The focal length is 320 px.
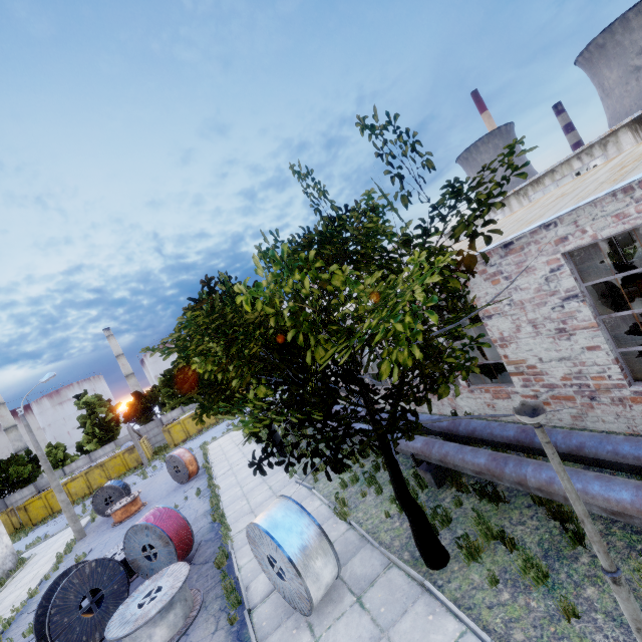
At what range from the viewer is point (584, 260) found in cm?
896

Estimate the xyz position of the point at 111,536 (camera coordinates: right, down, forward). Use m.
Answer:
(-11.45, 11.78, 17.58)

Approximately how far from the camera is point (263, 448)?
5.68 metres

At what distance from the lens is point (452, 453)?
7.31 m

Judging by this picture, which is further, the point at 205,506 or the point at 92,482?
the point at 92,482

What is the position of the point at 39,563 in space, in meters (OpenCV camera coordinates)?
(-16.87, 14.53, 19.25)

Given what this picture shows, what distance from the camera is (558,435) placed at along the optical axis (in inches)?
242

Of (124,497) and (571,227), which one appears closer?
(571,227)

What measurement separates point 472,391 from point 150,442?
44723mm

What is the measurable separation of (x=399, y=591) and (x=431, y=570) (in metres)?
0.73

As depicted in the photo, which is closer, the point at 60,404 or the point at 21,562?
the point at 21,562

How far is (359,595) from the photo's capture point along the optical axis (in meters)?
6.44

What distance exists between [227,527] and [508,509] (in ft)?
30.5

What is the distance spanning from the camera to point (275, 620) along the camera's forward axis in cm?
686

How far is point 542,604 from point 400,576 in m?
2.52

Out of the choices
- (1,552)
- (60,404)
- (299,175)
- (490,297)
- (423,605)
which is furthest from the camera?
(60,404)

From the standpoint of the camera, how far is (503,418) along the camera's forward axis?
9969 millimetres

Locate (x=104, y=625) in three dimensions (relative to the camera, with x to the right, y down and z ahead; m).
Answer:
(-6.20, 8.74, 9.21)

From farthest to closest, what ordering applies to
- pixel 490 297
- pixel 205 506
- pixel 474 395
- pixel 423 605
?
pixel 205 506, pixel 474 395, pixel 490 297, pixel 423 605

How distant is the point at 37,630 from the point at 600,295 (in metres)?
18.1

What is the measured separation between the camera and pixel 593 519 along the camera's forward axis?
565 cm

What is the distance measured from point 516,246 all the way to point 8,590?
28475mm

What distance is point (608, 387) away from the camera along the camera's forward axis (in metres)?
7.08
